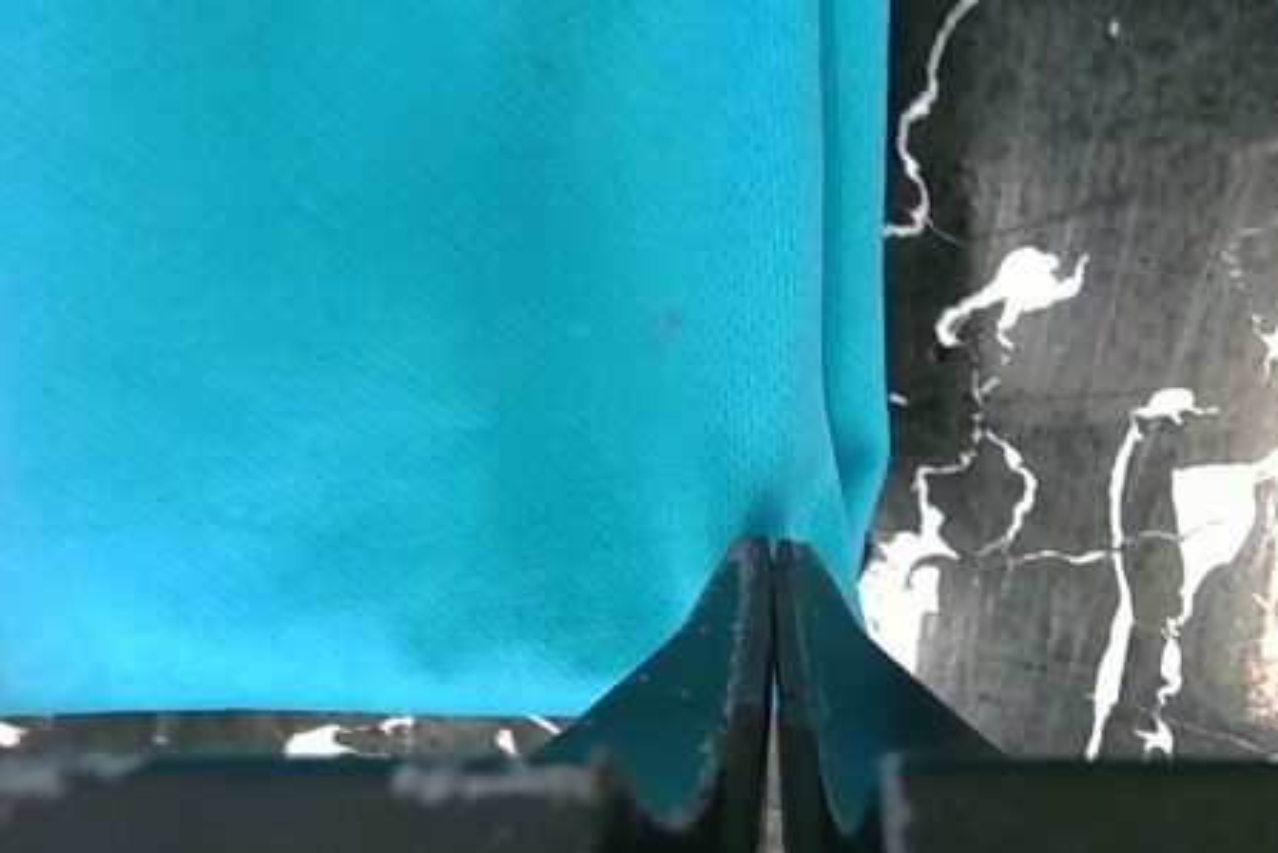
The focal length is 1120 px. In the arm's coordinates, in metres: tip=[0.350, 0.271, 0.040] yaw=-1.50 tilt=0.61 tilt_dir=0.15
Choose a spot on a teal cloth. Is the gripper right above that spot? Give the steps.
Teal cloth: pixel (369, 112)
Going straight down, the gripper lands at: (783, 497)
Error right in the picture ≈ -0.053 m
Error up in the picture ≈ 0.059 m
Picture right, in the arm's axes = (cos(yaw), sin(yaw)) = (cos(-1.50), sin(-1.50)) = (0.071, -0.997)
Picture up, in the arm's axes = (-sin(yaw), cos(yaw)) = (0.997, 0.071)
Move = error right × picture right + error up × picture up = -0.053 × (0.071, -0.997) + 0.059 × (0.997, 0.071) = (0.055, 0.057) m
Goal = tip + move = (0.350, 0.271) + (0.055, 0.057) = (0.405, 0.328) m
Length of the move = √(0.055² + 0.057²) = 0.079 m
Lined up (within 0.02 m)? 0.079 ≥ 0.02, so no
